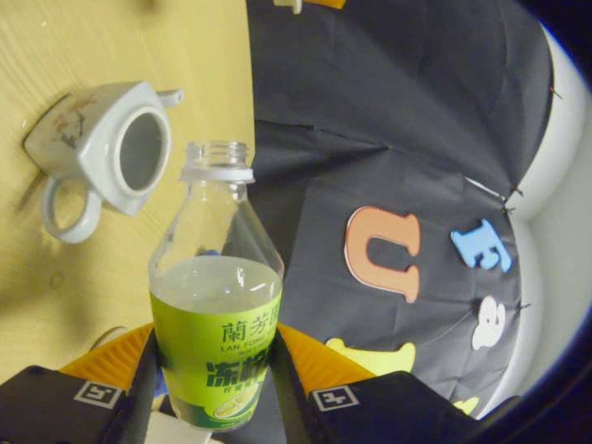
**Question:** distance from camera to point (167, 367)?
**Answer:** Around 10.2 centimeters.

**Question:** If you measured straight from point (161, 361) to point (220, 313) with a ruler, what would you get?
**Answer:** Around 5.5 centimeters.

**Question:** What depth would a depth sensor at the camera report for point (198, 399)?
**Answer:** Around 10.2 centimeters.

